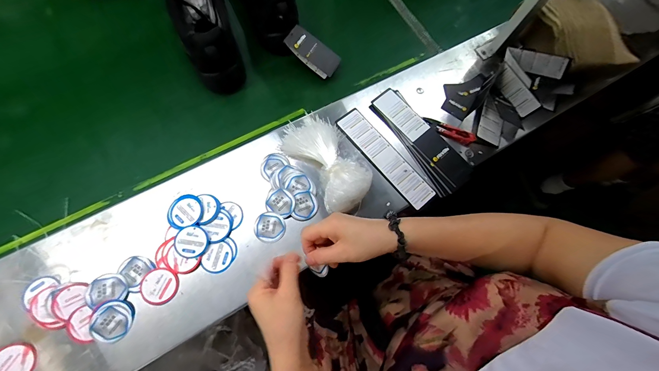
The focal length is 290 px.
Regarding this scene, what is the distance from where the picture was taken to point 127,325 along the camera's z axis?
1.310 feet

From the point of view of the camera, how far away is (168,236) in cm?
43.9

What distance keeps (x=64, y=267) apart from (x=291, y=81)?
467mm

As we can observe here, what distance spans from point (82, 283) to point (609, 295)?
0.603 metres

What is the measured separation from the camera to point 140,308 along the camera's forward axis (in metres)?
0.407

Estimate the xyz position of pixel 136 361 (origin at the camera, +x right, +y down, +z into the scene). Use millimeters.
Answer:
(-262, 239, 391)

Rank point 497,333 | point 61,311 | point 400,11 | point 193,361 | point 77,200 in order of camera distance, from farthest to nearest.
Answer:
point 400,11 > point 193,361 > point 77,200 > point 61,311 > point 497,333

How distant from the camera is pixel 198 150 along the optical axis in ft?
1.731

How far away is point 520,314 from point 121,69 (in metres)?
0.726

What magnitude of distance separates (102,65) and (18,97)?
148 millimetres

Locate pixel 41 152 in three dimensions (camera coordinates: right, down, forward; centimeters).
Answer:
(-49.5, -5.6, 49.5)

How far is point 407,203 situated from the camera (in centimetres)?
49.4

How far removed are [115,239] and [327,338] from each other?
0.388 m

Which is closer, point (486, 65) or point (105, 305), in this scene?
point (105, 305)

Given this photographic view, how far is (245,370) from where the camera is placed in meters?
0.521

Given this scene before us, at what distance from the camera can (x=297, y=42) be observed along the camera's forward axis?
547 mm

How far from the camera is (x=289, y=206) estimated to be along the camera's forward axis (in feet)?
1.526

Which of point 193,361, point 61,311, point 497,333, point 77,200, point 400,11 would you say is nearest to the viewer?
point 497,333

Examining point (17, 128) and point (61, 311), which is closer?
point (61, 311)

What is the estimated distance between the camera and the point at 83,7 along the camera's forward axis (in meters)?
0.596

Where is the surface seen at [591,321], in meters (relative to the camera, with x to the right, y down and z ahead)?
(0.198, 0.103, 0.218)

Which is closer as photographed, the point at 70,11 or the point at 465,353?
the point at 465,353

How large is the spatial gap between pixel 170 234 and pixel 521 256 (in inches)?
19.09
